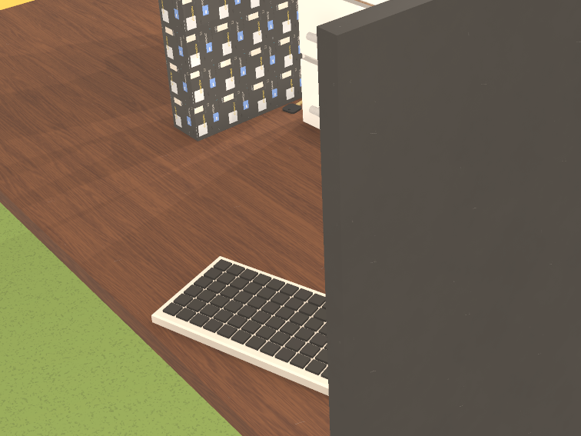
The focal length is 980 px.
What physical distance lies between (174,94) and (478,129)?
2.616 feet

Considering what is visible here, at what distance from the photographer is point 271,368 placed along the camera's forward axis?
1033 mm

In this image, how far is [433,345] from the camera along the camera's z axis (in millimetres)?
824

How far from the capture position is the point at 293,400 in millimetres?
1003

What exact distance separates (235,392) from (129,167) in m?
0.497

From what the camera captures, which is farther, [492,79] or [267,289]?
[267,289]

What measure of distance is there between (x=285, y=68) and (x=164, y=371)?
96.3 centimetres

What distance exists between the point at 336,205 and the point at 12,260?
2.094 meters

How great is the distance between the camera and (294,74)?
1.531m

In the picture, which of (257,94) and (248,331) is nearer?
(248,331)

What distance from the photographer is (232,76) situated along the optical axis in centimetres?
145.1

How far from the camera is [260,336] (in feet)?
3.490

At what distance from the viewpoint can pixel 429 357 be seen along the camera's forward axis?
2.721 feet

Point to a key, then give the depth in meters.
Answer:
[293,108], 1.529 meters

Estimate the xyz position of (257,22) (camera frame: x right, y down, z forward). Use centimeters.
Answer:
(-4.9, -28.5, 143.9)

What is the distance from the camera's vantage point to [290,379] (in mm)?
1025

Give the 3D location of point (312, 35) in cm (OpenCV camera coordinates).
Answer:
(3.0, -24.6, 133.0)
